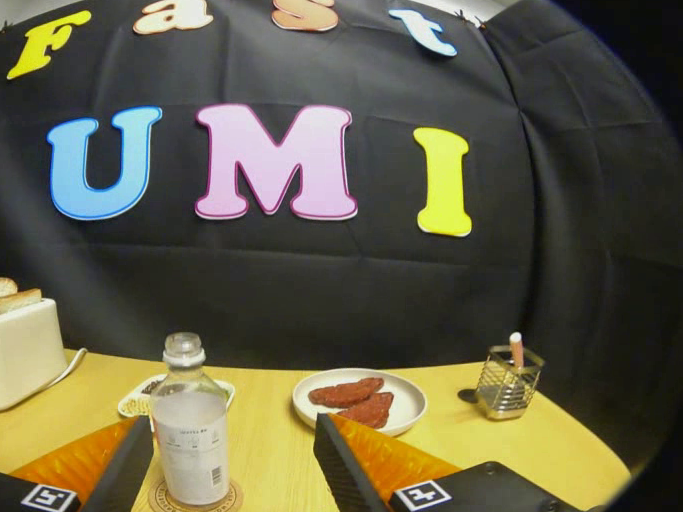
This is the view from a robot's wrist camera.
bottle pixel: column 190, row 428
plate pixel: column 360, row 400
